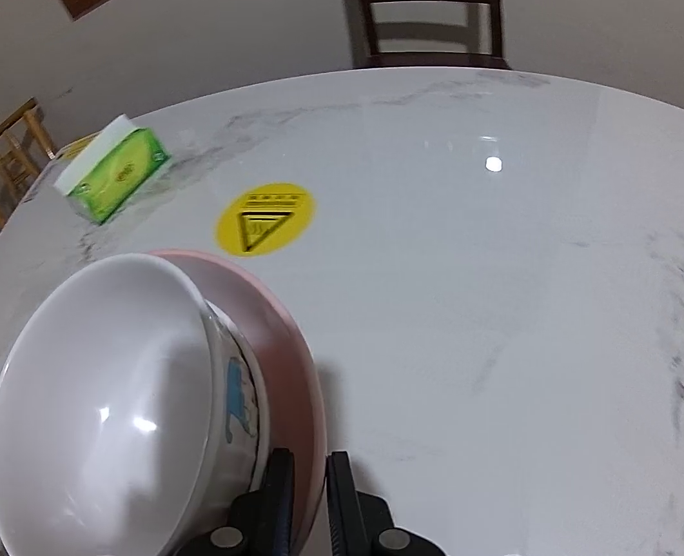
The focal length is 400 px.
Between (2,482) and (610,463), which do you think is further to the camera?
(610,463)

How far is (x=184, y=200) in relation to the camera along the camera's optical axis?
1.388 feet

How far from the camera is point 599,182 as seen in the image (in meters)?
0.335

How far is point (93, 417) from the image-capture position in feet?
0.439

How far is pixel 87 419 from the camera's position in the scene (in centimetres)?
13.2

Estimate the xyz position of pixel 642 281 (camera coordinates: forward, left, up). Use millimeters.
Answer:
(263, -251, 12)

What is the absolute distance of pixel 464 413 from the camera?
0.232 metres

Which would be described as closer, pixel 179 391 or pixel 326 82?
pixel 179 391

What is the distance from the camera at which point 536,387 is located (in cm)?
23.2

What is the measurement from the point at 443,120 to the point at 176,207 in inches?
12.47

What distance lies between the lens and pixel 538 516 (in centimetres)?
18.3

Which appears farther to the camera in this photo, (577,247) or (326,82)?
(326,82)

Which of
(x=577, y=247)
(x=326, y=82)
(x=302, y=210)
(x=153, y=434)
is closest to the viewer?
(x=153, y=434)

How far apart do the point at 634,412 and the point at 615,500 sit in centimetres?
6.2

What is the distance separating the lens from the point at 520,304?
270 millimetres

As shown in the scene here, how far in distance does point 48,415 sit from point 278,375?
3.94 inches

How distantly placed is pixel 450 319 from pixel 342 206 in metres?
0.150

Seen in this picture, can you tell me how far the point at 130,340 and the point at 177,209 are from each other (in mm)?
308

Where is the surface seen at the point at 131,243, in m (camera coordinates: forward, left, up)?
(0.402, 0.234, 0.047)

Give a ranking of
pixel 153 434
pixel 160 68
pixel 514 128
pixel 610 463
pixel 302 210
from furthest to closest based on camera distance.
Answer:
pixel 160 68 → pixel 514 128 → pixel 302 210 → pixel 610 463 → pixel 153 434

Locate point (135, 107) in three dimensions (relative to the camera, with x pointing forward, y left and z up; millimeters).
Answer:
(1158, 687, 631)

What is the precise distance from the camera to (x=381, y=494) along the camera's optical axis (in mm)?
210

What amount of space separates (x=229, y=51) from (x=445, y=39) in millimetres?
616
